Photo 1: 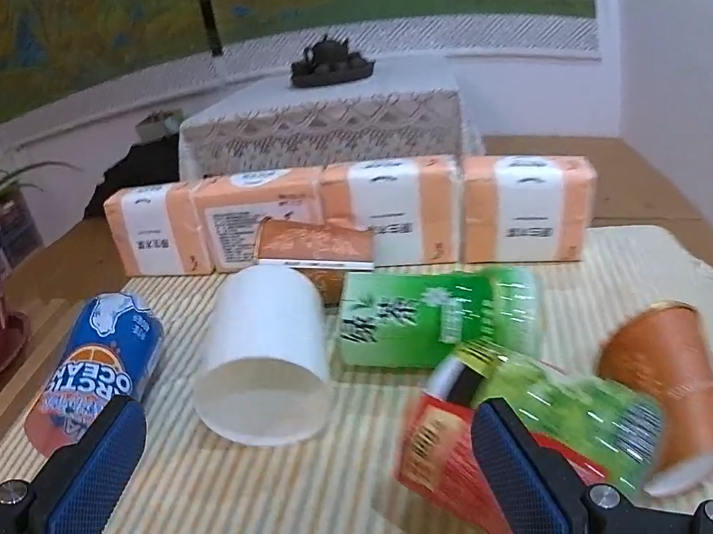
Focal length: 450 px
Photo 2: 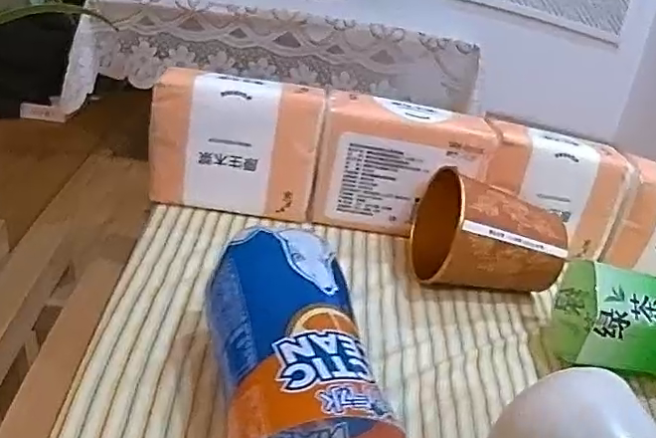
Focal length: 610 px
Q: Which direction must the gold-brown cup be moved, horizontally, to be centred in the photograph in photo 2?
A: left
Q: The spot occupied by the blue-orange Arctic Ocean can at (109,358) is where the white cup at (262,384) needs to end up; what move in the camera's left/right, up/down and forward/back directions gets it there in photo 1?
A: 10.0 centimeters left / 0.6 centimeters up / 2.7 centimeters forward
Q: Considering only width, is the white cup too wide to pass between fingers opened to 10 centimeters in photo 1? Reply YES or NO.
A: NO
